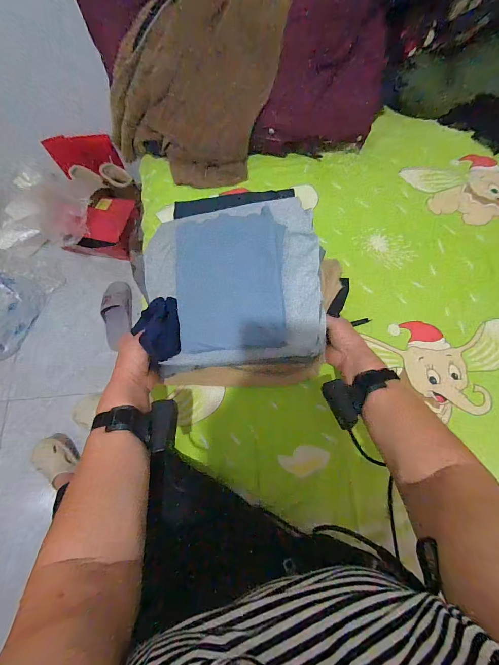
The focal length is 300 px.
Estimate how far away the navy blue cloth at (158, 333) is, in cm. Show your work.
Edge pixels: (156, 298), (155, 369)
True span ≈ 10.7 cm
Apparent span = √((156 - 155)² + (369 - 298)²) = 71 px
Distance from the camera = focal length × true span / apparent span = 300 × 10.7 / 71 = 45.2 cm
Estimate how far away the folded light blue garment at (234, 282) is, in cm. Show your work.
Edge pixels: (145, 285), (321, 285)
True span ≈ 26.1 cm
Apparent span = 321 - 145 = 176 px
Distance from the camera = focal length × true span / apparent span = 300 × 26.1 / 176 = 44.5 cm
